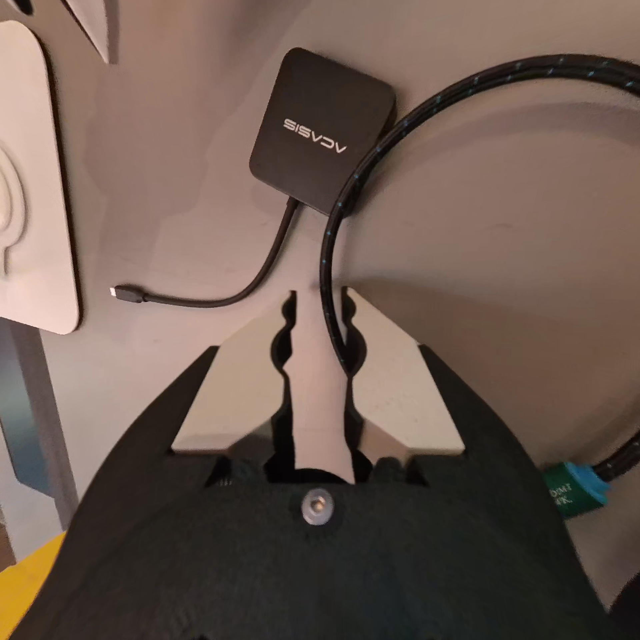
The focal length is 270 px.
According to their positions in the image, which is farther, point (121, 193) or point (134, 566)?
point (121, 193)

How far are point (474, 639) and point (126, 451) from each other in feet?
0.235

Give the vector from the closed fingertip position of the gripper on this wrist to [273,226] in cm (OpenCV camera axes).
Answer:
(-2.8, -4.1, 1.1)

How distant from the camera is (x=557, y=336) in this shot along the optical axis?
129 mm

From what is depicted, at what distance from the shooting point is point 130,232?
0.650ft

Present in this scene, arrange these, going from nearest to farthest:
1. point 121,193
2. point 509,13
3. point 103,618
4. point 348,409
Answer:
1. point 103,618
2. point 348,409
3. point 509,13
4. point 121,193

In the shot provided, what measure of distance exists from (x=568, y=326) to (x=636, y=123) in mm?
83

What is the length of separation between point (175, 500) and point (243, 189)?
160mm

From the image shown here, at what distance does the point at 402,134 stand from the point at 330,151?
0.034 meters

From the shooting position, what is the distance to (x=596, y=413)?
0.130 metres

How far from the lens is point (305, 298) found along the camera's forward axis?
6.54 inches

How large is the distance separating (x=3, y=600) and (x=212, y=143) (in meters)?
0.433

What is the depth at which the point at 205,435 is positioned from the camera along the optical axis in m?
0.065

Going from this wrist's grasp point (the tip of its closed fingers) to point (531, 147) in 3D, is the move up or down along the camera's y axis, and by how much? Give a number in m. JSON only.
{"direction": "up", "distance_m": 0.060}

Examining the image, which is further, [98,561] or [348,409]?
[348,409]

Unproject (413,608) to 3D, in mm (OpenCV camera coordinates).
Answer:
(13, 41, 38)

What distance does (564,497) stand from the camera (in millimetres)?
130

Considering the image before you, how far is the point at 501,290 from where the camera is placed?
0.433ft

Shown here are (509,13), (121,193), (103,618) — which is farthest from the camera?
(121,193)

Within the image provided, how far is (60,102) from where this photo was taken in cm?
19.2

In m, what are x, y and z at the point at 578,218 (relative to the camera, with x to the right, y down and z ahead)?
(0.113, -0.044, 0.117)

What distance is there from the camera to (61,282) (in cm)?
22.8

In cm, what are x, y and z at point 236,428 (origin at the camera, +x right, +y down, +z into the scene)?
(-2.1, 2.7, 6.7)

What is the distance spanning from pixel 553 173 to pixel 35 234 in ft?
1.169

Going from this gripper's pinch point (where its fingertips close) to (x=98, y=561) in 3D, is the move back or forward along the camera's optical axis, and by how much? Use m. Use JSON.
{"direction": "back", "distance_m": 0.106}

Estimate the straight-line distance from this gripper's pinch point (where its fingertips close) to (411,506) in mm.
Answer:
115

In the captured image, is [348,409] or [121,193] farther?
[121,193]
